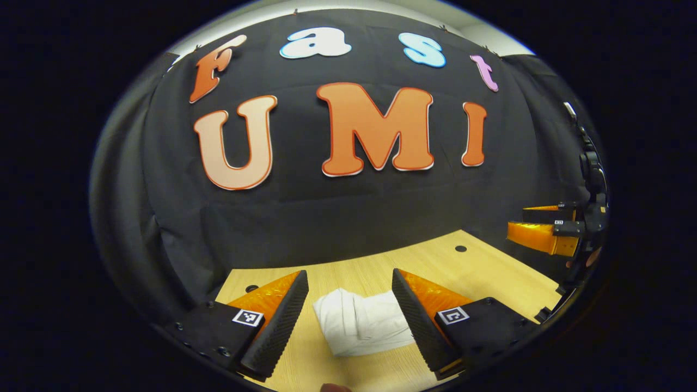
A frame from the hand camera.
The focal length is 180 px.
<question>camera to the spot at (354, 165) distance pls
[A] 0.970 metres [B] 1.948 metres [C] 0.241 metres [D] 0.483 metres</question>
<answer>D</answer>
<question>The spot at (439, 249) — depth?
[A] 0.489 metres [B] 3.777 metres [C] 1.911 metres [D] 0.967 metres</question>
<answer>A</answer>
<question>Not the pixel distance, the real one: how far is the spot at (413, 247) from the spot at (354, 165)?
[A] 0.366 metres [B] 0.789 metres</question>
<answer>A</answer>
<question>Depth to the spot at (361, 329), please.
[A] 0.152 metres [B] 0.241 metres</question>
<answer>B</answer>
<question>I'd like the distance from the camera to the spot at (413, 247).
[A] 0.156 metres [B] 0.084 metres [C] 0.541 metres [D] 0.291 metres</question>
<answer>C</answer>
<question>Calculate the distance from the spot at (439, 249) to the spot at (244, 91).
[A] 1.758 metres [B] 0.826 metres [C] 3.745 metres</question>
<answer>B</answer>
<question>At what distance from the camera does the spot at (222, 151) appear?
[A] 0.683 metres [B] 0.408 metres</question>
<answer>B</answer>
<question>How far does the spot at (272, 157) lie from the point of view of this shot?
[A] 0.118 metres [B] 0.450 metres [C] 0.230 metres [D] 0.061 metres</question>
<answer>B</answer>
